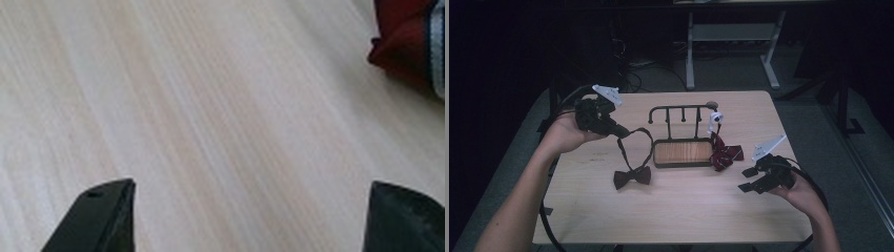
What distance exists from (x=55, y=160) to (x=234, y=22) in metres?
0.089

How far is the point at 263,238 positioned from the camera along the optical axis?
178 mm

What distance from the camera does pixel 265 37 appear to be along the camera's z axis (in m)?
0.209

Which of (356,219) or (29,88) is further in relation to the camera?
(29,88)

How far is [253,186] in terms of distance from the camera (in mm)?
186

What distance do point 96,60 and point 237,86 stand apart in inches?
2.32

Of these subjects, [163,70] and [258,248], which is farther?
[163,70]

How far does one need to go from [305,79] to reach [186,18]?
0.055m

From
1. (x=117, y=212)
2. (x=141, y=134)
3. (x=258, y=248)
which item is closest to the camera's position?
(x=117, y=212)

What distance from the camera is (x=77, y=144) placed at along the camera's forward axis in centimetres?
19.9

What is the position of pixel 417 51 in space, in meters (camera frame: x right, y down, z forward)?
(0.062, -0.023, 0.172)

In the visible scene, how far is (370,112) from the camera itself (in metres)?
0.192

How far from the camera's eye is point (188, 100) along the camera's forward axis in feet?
0.659

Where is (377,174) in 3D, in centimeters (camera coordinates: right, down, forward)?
(5.4, 1.7, 18.3)

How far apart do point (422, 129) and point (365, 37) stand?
0.042 meters

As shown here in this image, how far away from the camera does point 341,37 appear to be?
0.205 meters

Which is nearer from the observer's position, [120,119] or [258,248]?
[258,248]

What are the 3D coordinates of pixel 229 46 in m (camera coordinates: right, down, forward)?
(0.003, -0.031, 0.208)

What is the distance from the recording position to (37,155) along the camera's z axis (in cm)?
19.8

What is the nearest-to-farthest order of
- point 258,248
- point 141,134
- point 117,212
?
point 117,212 < point 258,248 < point 141,134

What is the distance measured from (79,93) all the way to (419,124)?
0.425ft

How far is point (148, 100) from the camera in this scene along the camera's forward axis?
0.665 ft

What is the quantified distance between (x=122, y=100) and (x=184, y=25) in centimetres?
4.0
